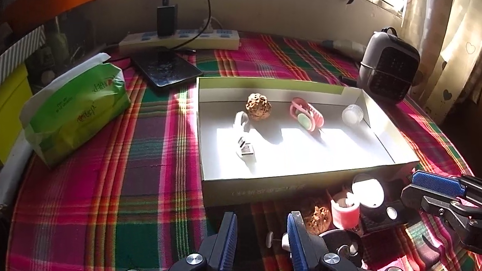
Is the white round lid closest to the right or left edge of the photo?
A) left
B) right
B
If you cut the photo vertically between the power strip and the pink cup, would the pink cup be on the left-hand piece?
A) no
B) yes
A
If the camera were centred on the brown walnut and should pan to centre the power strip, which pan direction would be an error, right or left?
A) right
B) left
A
